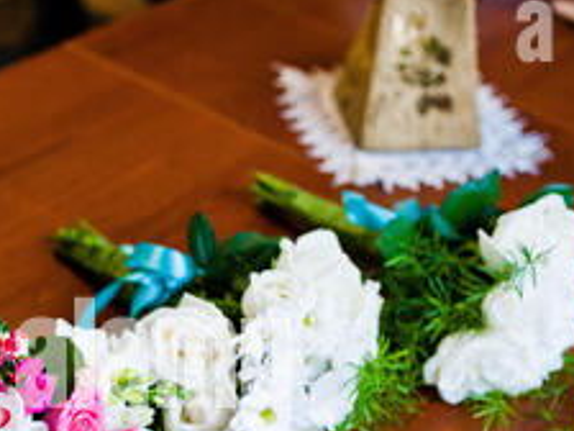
> Compared to 5.8cm, is the wrapped stem at (311, 214) wider? Write 1 for yes and 0 for no.
0
> What's the grasp width for the blue satin ribbon at (147, 280) in cm?
4.7cm.
> Let me know the length of the white lace doily at (403, 165). I need it in cm.
23.8cm.
> Can you measure the wrapped stem at (311, 214) to the white lace doily at (403, 165) in cm?
17.1cm.
> When you look at this photo, can you tell me which of the two, the blue satin ribbon at (147, 280) or the white lace doily at (403, 165), is positioned farther away from the camera that took it?
The white lace doily.
> camera to the wrapped stem at (311, 214) distance pls
I need it in cm.
105.7cm.
